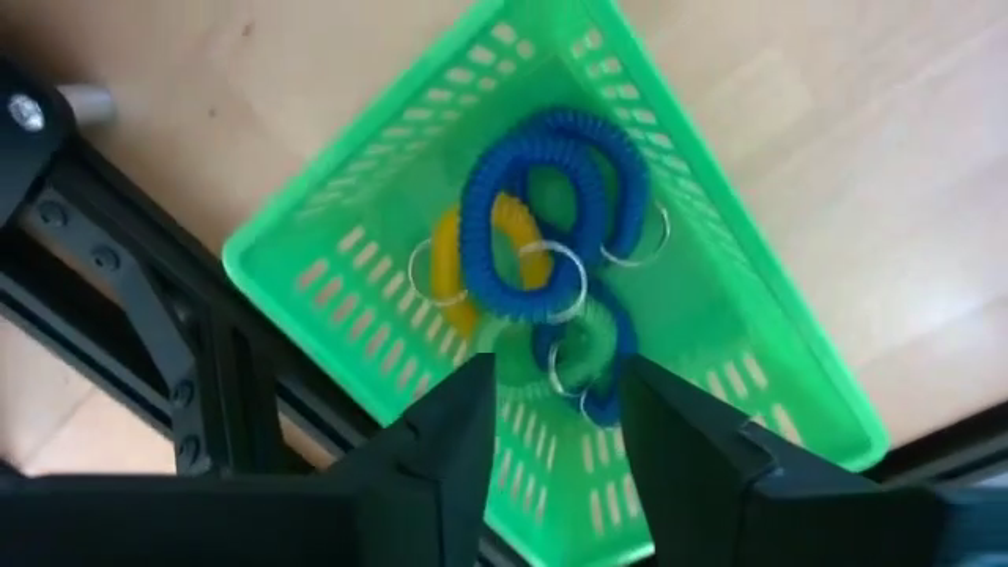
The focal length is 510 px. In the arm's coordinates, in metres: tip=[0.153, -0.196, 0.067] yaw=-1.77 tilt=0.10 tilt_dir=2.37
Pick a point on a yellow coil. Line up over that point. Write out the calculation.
Yellow coil: pixel (512, 218)
Spot straight below the gripper: (551, 280)
Offset right in the picture ≈ -0.013 m
Offset up in the picture ≈ 0.017 m
Picture right, in the arm's axes = (cos(yaw), sin(yaw)) = (cos(-1.77), sin(-1.77)) = (-0.198, -0.980)
Picture up, in the arm's axes = (-sin(yaw), cos(yaw)) = (0.980, -0.198)
Move = offset right * picture right + offset up * picture up = -0.013 * (-0.198, -0.980) + 0.017 * (0.980, -0.198) = (0.019, 0.009) m
New position = tip + move = (0.153, -0.196) + (0.019, 0.009) = (0.172, -0.187) m
Length of the move = sqrt(0.019^2 + 0.009^2) = 0.021 m
Already lined up (within 0.02 m)? 0.021 >= 0.02, so no
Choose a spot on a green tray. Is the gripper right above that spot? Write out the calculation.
Green tray: pixel (533, 54)
Spot straight below the gripper: (551, 280)
Offset right in the picture ≈ -0.008 m
Offset up in the picture ≈ 0.063 m
Picture right, in the arm's axes = (cos(yaw), sin(yaw)) = (cos(-1.77), sin(-1.77)) = (-0.198, -0.980)
Picture up, in the arm's axes = (-sin(yaw), cos(yaw)) = (0.980, -0.198)
Move = offset right * picture right + offset up * picture up = -0.008 * (-0.198, -0.980) + 0.063 * (0.980, -0.198) = (0.063, -0.005) m
New position = tip + move = (0.153, -0.196) + (0.063, -0.005) = (0.216, -0.201) m
Length of the move = sqrt(0.063^2 + (-0.005)^2) = 0.063 m
Lined up (within 0.02 m)? 0.063 >= 0.02, so no
